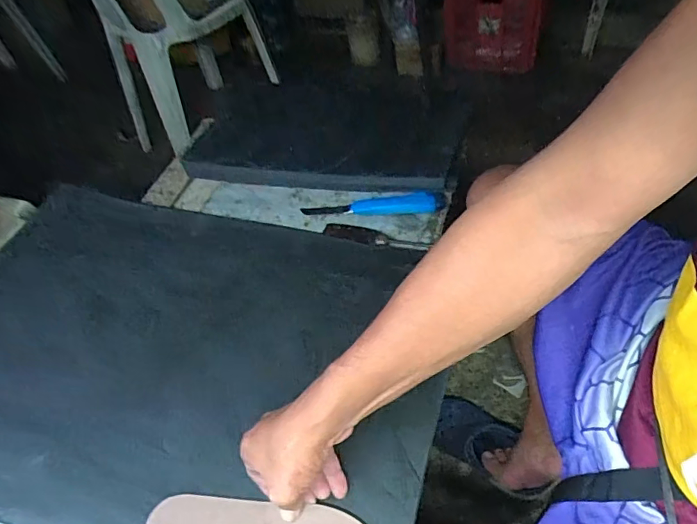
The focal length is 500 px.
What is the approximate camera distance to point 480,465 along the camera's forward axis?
910 millimetres

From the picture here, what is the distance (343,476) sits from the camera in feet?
1.579

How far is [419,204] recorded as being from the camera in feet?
2.583

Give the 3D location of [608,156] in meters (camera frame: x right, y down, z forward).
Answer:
(0.159, -0.064, 0.292)

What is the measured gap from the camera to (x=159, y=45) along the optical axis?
1.641m

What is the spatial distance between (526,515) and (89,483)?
71.2cm

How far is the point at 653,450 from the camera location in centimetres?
41.9

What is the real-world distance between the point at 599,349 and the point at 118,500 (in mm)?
543

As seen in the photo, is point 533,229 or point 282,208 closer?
point 533,229

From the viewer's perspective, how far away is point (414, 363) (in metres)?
0.384

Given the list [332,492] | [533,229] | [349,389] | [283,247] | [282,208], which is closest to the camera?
[533,229]

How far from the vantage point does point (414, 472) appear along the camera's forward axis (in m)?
0.484

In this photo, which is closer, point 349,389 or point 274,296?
point 349,389

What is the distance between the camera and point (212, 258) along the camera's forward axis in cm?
75.6

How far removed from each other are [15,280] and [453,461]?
0.772m

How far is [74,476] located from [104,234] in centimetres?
35.9

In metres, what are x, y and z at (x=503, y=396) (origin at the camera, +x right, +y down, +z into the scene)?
(0.345, 0.296, 1.037)

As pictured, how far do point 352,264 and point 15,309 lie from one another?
0.453 meters

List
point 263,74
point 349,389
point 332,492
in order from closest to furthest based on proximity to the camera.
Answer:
point 349,389
point 332,492
point 263,74

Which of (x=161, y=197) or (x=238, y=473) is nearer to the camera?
(x=238, y=473)

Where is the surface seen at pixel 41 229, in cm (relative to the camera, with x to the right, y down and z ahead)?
(-44.6, -4.2, 82.8)

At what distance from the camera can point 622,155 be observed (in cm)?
28.5

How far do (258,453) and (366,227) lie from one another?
0.432m
